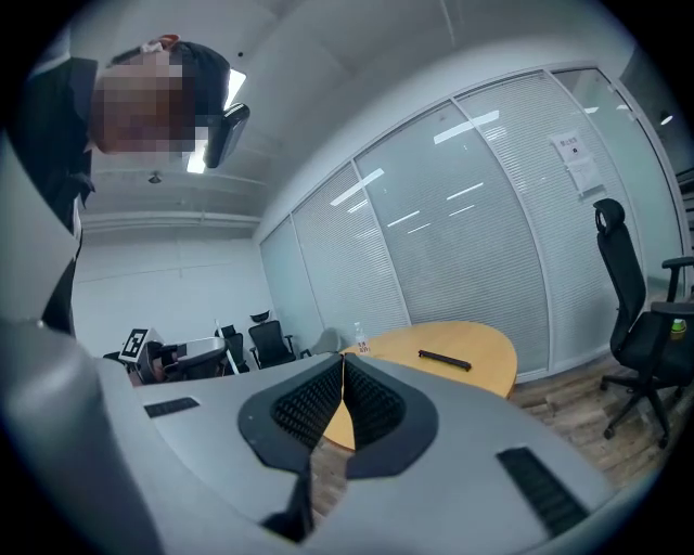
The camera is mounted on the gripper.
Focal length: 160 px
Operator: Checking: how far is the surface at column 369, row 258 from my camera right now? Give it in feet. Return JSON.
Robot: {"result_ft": 4.9}
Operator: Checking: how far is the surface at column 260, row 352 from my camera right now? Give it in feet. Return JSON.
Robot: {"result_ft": 7.4}
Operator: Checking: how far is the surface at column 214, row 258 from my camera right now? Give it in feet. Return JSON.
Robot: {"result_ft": 7.6}
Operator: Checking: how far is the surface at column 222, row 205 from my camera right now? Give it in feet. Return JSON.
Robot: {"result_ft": 8.3}
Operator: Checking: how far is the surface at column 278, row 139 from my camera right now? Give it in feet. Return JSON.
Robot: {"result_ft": 6.7}
